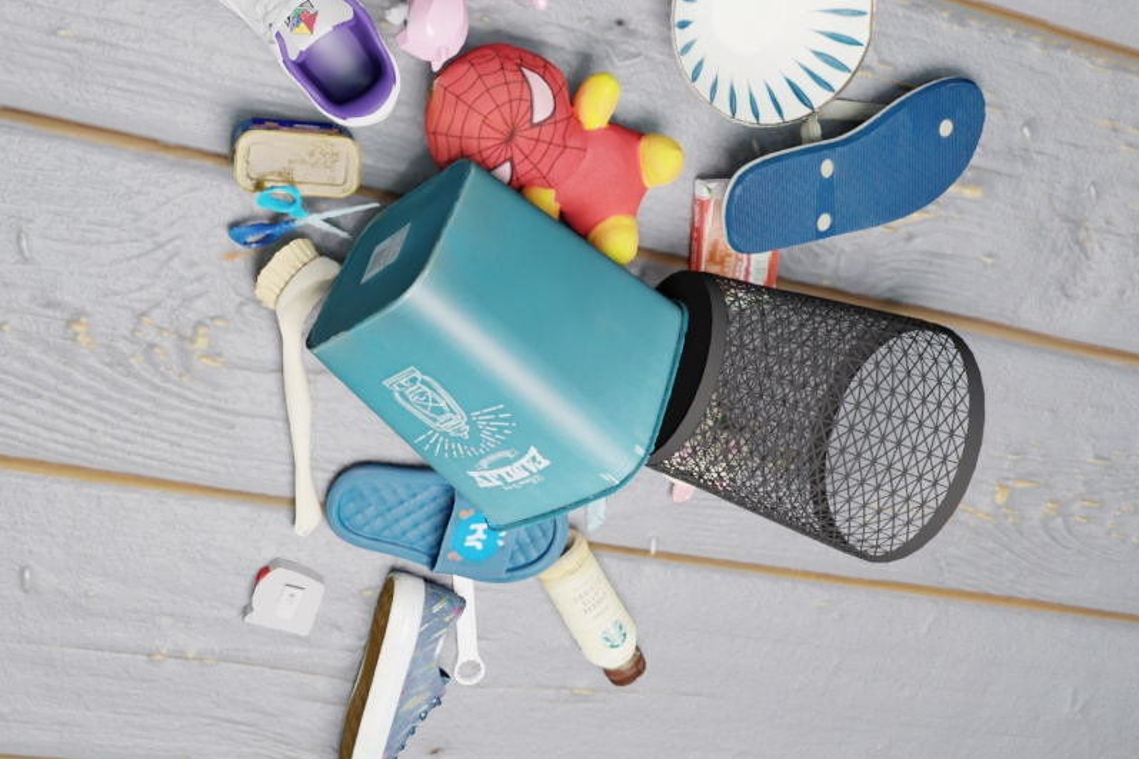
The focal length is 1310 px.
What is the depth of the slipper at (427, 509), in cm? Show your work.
Edges: (328, 486), (554, 560)
Actual span across the view ~ 20.7 cm
Span in the image = sqrt((554 - 328)**2 + (560 - 486)**2) = 238 px
Depth = focal length * actual span / span in the image = 1310 * 20.7 / 238 = 113.9 cm
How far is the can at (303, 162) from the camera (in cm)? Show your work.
Edges: (231, 152), (360, 165)
Actual span across the view ~ 10.2 cm
Span in the image = sqrt((360 - 231)**2 + (165 - 152)**2) = 130 px
Depth = focal length * actual span / span in the image = 1310 * 10.2 / 130 = 102.8 cm
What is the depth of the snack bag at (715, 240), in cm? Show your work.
Edges: (728, 180), (728, 278)
Actual span across the view ~ 8.7 cm
Span in the image = 278 - 180 = 98 px
Depth = focal length * actual span / span in the image = 1310 * 8.7 / 98 = 116.3 cm
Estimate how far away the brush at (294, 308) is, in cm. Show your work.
Edges: (314, 245), (294, 531)
Actual span across the view ~ 23.9 cm
Span in the image = sqrt((314 - 294)**2 + (531 - 245)**2) = 287 px
Depth = focal length * actual span / span in the image = 1310 * 23.9 / 287 = 109.1 cm
